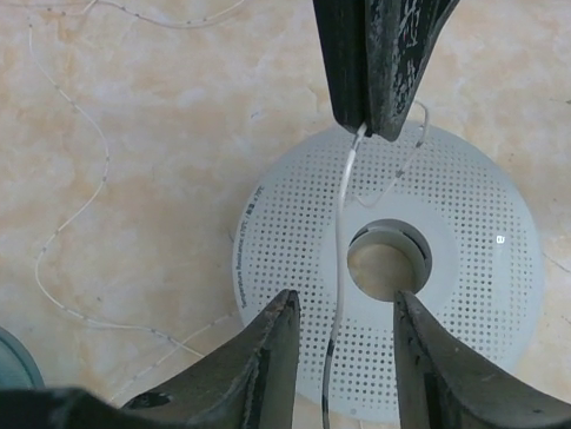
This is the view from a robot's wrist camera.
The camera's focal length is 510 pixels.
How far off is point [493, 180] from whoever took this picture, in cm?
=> 32.9 cm.
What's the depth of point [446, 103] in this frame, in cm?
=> 42.4 cm.
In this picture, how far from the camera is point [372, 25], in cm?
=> 9.5 cm.
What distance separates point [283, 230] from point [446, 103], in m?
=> 0.197 m.
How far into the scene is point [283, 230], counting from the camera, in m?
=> 0.330 m.
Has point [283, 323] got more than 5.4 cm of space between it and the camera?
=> Yes.
